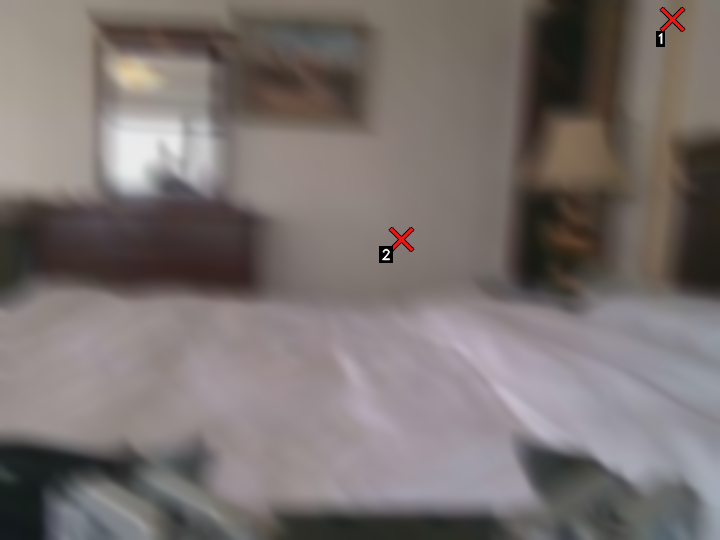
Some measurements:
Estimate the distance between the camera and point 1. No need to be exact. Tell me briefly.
8 ft from the camera.

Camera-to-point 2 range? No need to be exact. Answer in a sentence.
I'd estimate 13 ft.

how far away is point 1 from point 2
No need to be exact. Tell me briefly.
Estimated: 6 ft.

